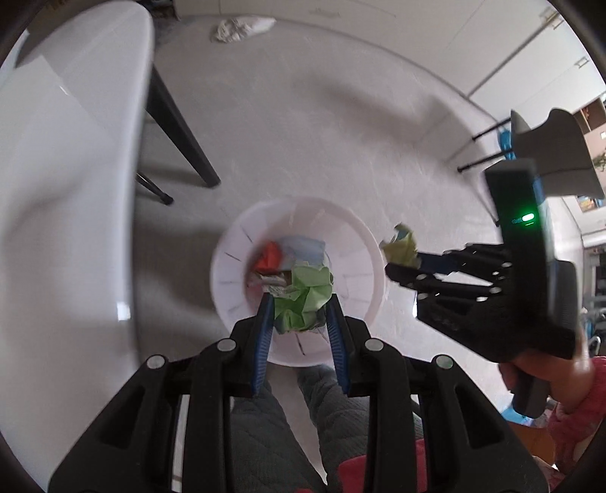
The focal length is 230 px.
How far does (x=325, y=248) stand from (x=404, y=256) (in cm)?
27.5

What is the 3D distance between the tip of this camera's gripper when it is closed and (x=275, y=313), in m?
0.02

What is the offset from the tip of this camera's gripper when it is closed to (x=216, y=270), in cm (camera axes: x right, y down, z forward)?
(-11.4, -0.1, 18.2)

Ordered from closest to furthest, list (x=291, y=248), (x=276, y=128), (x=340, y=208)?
(x=340, y=208) < (x=291, y=248) < (x=276, y=128)

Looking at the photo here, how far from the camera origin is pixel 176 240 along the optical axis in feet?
2.68

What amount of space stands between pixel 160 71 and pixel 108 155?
1453mm

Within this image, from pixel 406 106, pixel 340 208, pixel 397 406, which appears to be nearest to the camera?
pixel 397 406

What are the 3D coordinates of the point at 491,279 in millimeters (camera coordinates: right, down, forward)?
(157, 27, 141)

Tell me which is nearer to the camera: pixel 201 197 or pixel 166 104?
pixel 166 104

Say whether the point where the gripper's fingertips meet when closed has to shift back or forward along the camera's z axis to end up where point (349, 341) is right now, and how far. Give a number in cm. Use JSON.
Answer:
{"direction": "back", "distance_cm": 5.0}

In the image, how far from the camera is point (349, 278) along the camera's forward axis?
430mm

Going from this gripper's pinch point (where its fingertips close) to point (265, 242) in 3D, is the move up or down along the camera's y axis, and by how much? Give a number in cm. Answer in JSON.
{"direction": "up", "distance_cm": 4.3}

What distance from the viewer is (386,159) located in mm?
984

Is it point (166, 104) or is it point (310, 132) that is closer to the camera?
point (166, 104)

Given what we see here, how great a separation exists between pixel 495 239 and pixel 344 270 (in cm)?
128.0

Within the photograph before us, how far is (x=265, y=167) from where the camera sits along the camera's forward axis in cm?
89.8

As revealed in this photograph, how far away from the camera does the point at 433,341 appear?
2.989ft

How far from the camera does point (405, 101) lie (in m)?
1.07

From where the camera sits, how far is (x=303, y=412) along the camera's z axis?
78.5 cm

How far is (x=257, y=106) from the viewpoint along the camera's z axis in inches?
36.79

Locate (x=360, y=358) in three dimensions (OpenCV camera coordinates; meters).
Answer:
(0.021, 0.039, 0.072)

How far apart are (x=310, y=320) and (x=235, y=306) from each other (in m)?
0.28

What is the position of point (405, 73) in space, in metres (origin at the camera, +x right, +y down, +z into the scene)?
(0.714, -1.161, 1.120)

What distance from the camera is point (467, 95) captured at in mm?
1159

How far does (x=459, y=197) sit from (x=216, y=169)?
122.4cm

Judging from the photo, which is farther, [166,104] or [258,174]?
[258,174]

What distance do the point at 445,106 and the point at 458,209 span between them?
0.77 m
